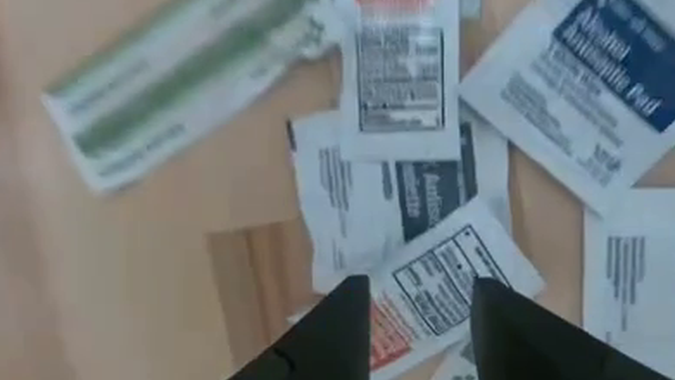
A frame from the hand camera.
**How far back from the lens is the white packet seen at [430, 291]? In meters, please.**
0.144 meters

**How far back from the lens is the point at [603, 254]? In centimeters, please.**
13.4 centimeters

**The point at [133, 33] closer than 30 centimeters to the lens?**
yes

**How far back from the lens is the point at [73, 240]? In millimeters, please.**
164 millimeters

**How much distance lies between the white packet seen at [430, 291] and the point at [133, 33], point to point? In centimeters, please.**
10.4 centimeters

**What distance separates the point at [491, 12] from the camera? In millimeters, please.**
134 millimeters

